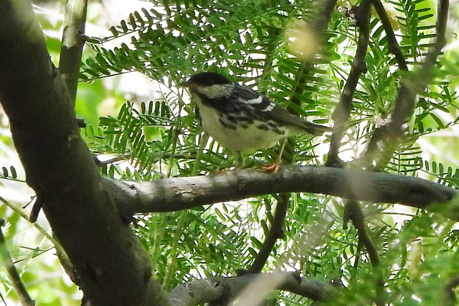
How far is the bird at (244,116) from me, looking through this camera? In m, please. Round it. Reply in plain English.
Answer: In camera coordinates, the bird at (244,116) has a depth of 0.79m.
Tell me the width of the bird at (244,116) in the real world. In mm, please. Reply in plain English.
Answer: To grasp the bird at (244,116), the gripper must open about 51mm.
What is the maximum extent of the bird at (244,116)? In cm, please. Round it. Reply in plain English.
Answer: At its longest, the bird at (244,116) measures roughly 12cm.
